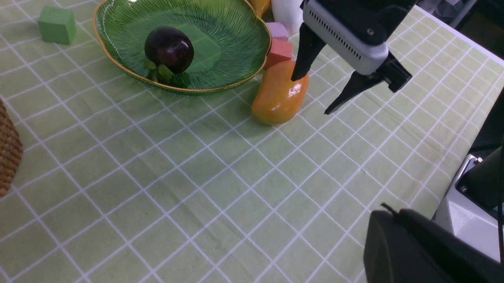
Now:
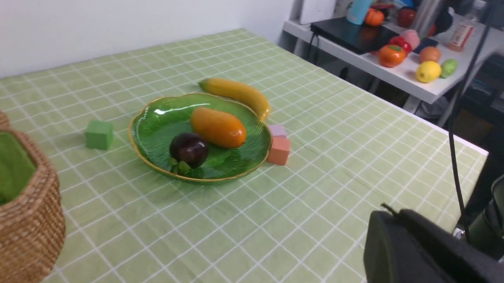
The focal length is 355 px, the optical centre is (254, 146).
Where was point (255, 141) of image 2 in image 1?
[250, 42]
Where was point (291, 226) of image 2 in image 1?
[289, 148]
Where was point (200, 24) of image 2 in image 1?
out of view
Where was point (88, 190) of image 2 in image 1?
[49, 95]
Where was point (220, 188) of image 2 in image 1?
[208, 99]
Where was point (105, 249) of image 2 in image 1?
[72, 166]
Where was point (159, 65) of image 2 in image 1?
out of view
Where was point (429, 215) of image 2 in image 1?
[441, 137]
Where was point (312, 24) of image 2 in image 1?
out of view
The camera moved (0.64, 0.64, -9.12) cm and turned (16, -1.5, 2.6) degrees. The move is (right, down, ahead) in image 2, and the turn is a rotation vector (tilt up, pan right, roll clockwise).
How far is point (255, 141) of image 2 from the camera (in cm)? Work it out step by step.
In image 1: (250, 42)
Lens distortion: small
Corrected for the turn = (250, 42) rotated by (-16, 1.5, -2.6) degrees = (257, 144)
Shift in y = 144 - 141 = 3 px, too small to triangulate
Depth ~ 66.9 cm
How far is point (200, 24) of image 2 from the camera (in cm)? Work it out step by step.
In image 1: out of view, so can't triangulate
Depth ~ 103.8 cm
